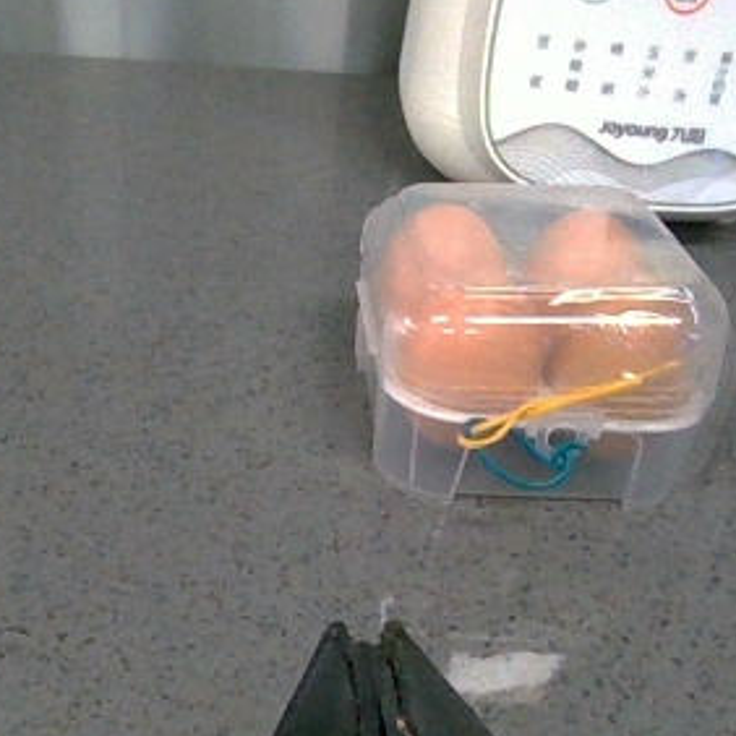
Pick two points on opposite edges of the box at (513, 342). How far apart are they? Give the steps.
Physical size ≈ 10.5 cm
Edges: (357, 340), (725, 346)
Size in the image = sqrt((725 - 357)^2 + (346 - 340)^2) = 368 px
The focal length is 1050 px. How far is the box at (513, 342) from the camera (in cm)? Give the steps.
Depth = focal length * physical size / size in the image = 1050 * 10.5 / 368 = 30.0 cm
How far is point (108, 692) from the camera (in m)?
0.246
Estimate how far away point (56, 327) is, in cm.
39.3
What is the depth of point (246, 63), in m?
0.718
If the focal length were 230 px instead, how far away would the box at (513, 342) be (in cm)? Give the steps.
Depth = focal length * physical size / size in the image = 230 * 10.5 / 368 = 6.6 cm
